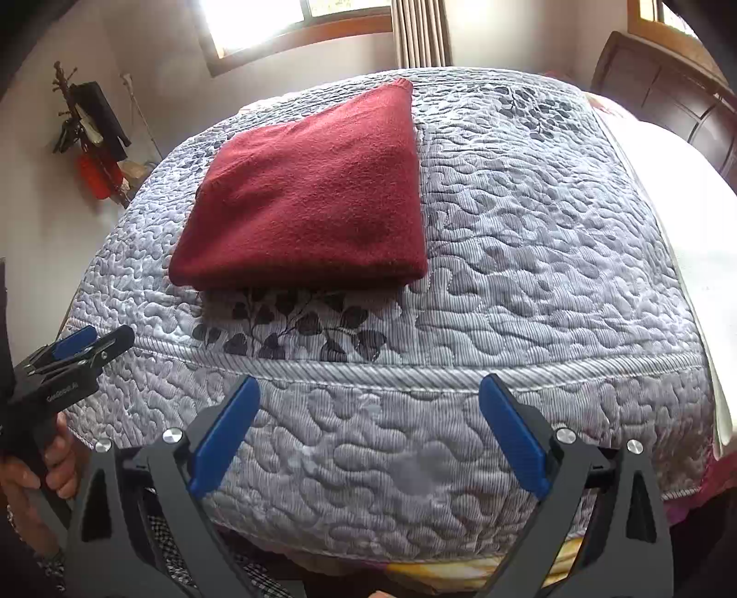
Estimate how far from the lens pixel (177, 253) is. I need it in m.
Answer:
Roughly 0.208 meters.
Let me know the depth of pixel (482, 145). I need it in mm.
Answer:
It's 283 millimeters away.
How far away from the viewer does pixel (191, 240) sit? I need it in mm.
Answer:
It's about 211 millimeters away.
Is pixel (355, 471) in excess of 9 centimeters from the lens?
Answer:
Yes.
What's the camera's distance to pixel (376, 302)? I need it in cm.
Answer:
Somewhere near 20.2 centimeters.
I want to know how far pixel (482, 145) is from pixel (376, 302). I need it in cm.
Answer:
About 24.4 centimeters, straight-line.
